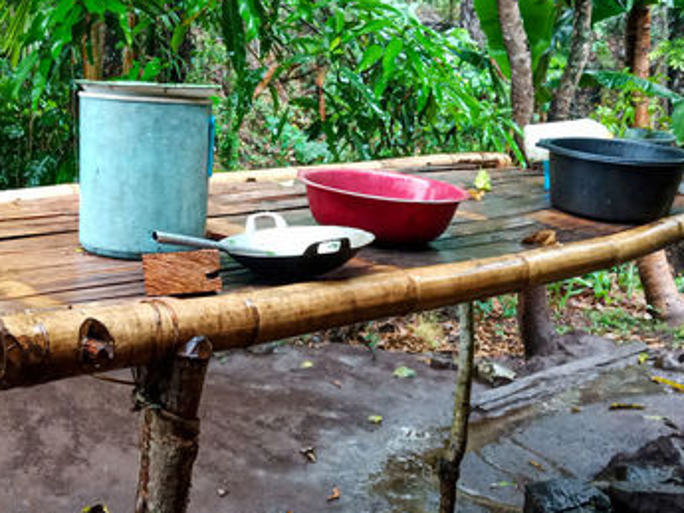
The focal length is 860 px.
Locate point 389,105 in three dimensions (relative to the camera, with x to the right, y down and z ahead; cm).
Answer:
(24, -77, 440)

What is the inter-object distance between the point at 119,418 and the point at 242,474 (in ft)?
2.33

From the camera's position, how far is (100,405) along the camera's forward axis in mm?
3854

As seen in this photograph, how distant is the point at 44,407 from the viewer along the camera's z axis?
3.75m

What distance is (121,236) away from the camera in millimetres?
1501

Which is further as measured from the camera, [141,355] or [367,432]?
[367,432]

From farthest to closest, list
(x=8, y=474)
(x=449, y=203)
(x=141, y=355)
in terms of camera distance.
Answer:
1. (x=8, y=474)
2. (x=449, y=203)
3. (x=141, y=355)

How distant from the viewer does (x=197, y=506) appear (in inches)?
122

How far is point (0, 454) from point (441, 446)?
188 centimetres

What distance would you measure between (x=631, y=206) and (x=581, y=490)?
4.30 ft

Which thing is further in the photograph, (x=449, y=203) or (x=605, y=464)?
(x=605, y=464)

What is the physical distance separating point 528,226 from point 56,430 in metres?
2.29

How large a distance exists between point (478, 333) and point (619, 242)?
379cm

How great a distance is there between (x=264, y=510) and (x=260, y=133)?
5.10m

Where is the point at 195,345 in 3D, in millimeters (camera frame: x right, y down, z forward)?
(-211, 128, 1219)

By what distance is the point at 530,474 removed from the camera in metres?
3.67

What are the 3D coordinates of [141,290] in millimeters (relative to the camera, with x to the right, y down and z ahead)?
(-321, 54, 1356)

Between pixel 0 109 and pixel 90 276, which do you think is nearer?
pixel 90 276

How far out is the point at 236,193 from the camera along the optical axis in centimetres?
240

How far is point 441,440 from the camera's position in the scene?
3943 mm

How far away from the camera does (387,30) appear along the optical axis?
3.35 m

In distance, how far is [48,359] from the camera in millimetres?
1058

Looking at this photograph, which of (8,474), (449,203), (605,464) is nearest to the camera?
(449,203)
